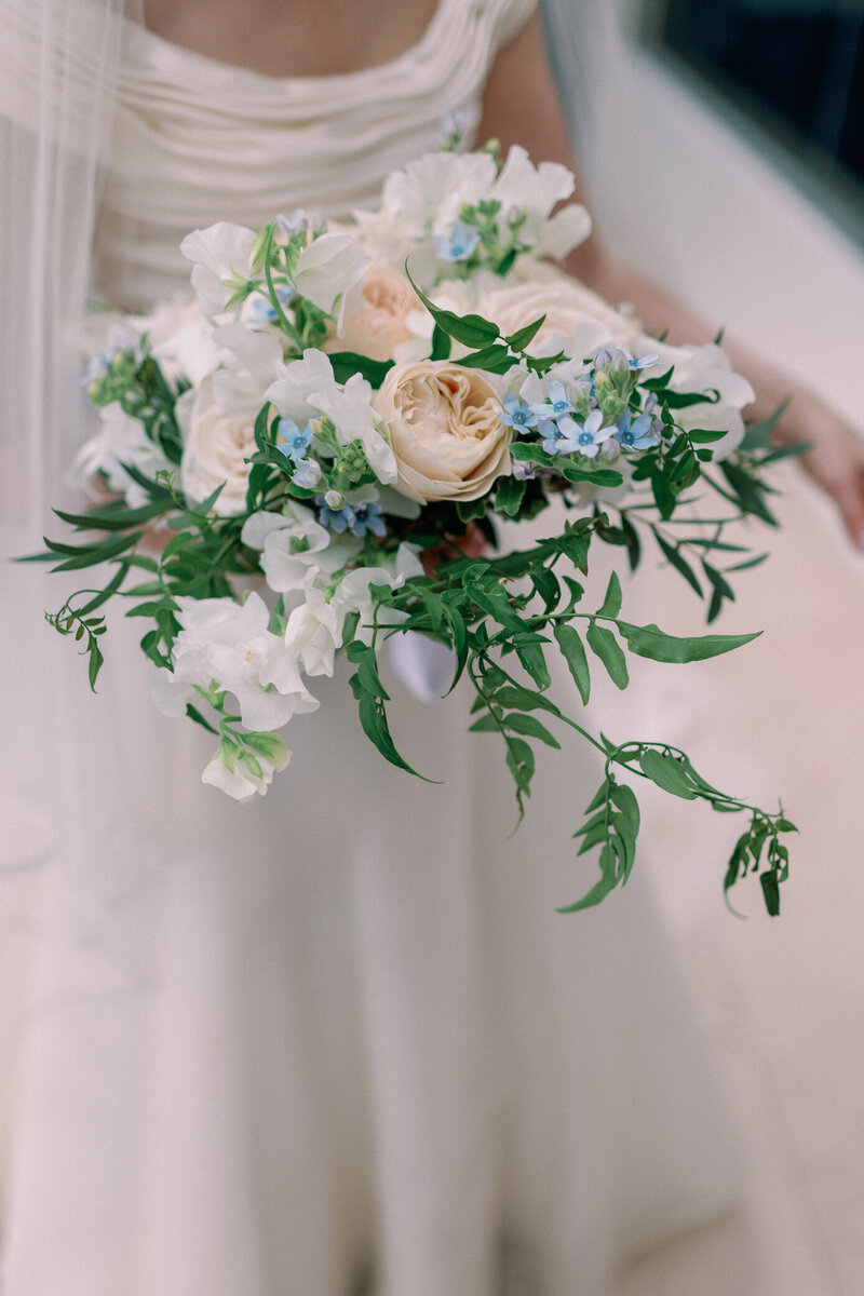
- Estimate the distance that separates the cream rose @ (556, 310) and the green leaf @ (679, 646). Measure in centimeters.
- 23.0 centimeters
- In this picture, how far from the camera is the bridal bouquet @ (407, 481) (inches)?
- 28.6 inches
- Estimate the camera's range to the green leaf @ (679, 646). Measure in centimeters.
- 66.1 centimeters
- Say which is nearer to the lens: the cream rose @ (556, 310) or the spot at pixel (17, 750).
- the cream rose @ (556, 310)
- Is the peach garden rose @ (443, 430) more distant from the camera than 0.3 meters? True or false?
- true
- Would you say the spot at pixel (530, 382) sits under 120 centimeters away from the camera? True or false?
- true
